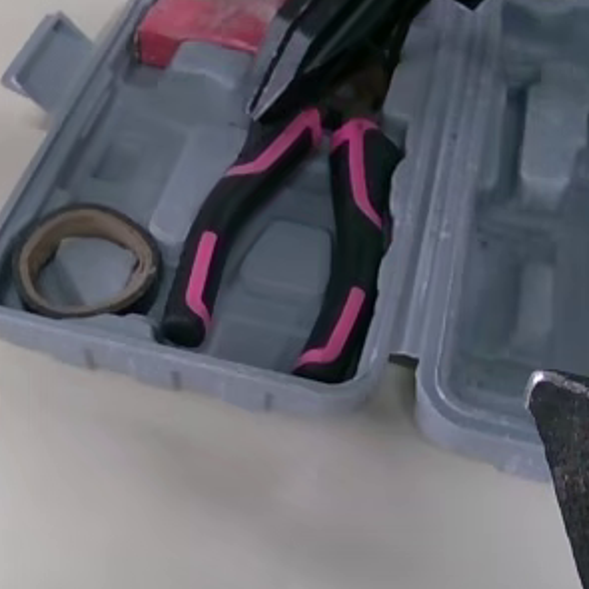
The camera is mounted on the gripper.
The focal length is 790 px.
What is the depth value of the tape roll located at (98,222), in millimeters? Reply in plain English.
From where the picture was taken, the tape roll located at (98,222) is about 243 millimeters away.

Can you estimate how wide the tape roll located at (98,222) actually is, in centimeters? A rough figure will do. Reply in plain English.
The physical width of the tape roll located at (98,222) comes out to 4 centimeters.

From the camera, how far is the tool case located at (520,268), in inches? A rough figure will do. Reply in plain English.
Relative to the camera, the tool case located at (520,268) sits at a depth of 9 inches.

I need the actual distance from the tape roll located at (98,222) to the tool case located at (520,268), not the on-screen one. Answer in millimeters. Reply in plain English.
The tape roll located at (98,222) and the tool case located at (520,268) are 128 millimeters apart.

